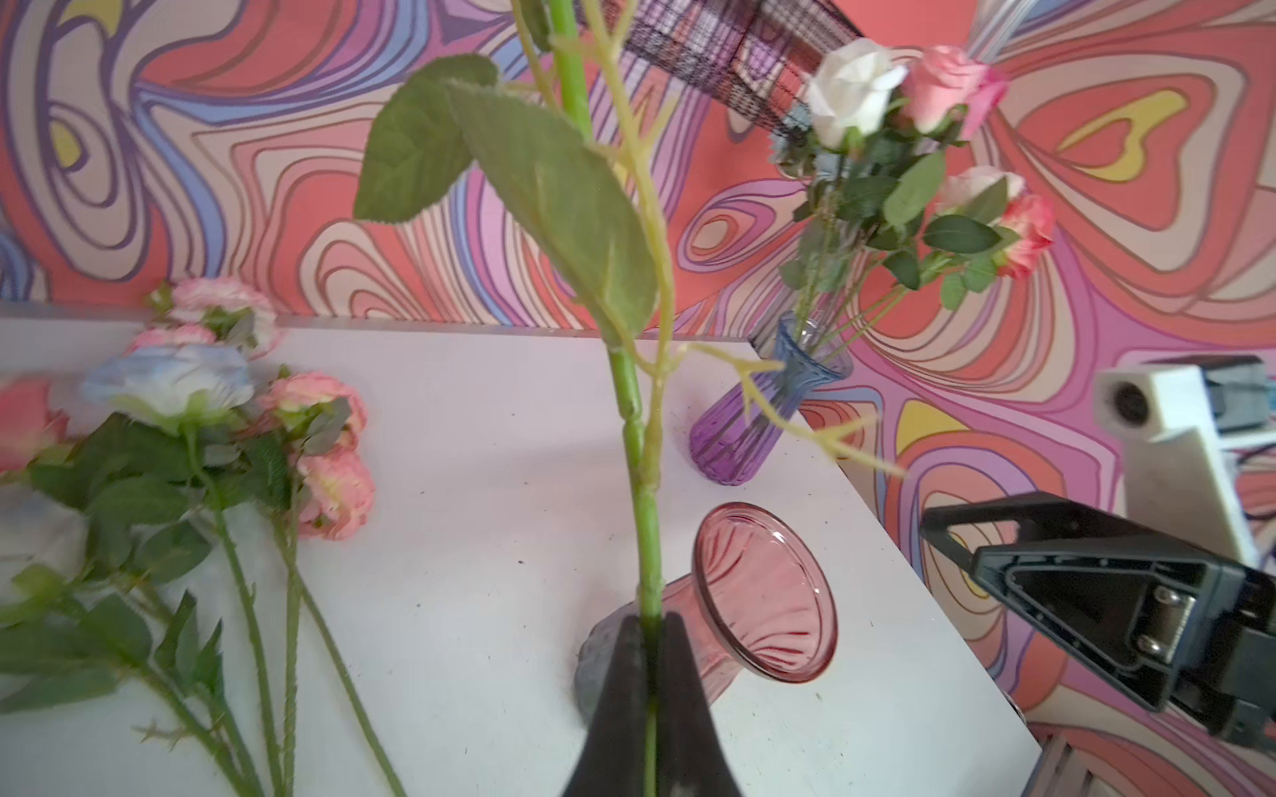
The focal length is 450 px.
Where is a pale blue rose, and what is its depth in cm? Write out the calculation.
Pixel: (170, 386)
Opposite edges: (165, 347), (169, 432)
Span in pixels = √((169 - 165)² + (432 - 347)²) = 85 px
True span ≈ 5.9 cm
Depth = focal length × true span / span in pixels = 450 × 5.9 / 85 = 31.2 cm
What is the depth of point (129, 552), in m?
0.30
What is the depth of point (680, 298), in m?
0.79
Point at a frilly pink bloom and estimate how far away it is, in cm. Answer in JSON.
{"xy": [339, 479], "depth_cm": 34.8}
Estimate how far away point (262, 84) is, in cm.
37.3
